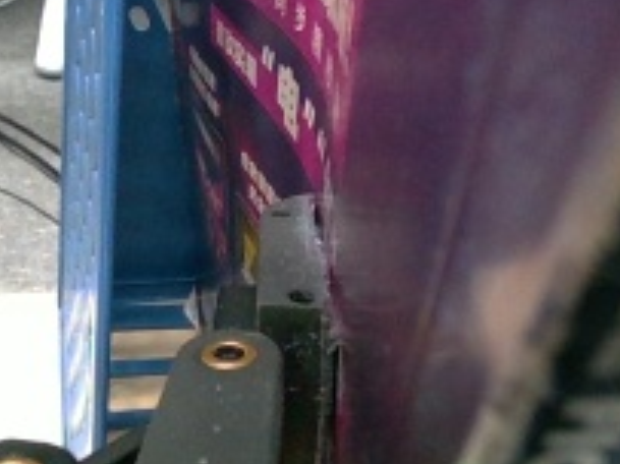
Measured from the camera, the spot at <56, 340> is 10.9 in away.
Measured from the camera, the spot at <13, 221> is 43.6 in away.
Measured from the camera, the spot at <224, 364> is 2.9 in away.
